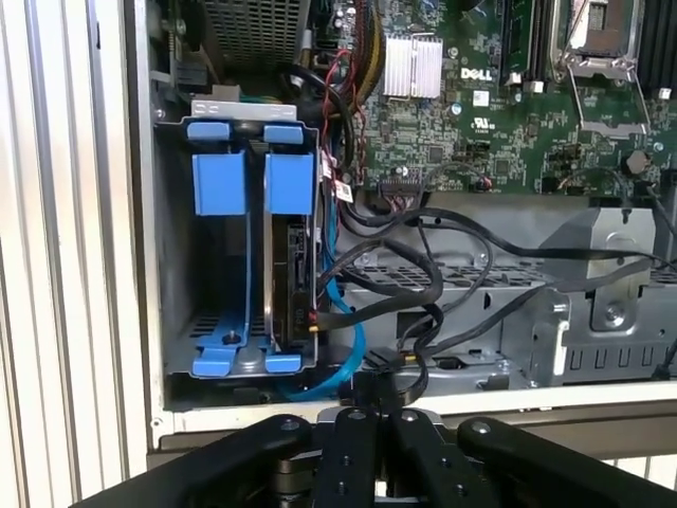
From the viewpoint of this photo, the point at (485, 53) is 32.8 cm away.
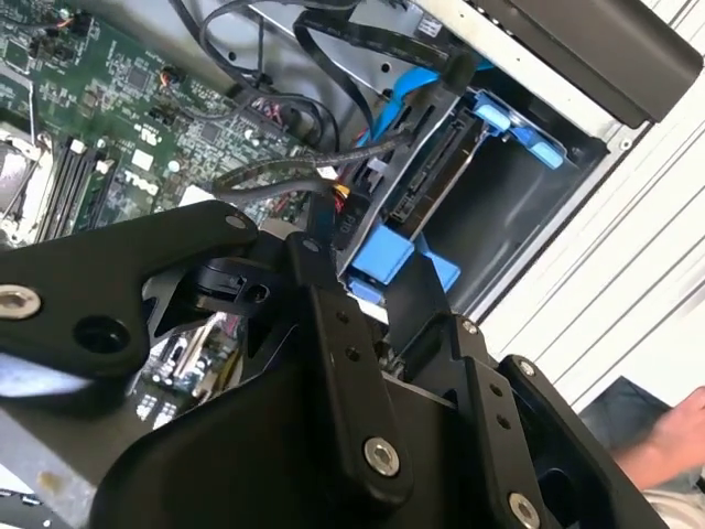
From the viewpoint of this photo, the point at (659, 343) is 44.0 cm away.
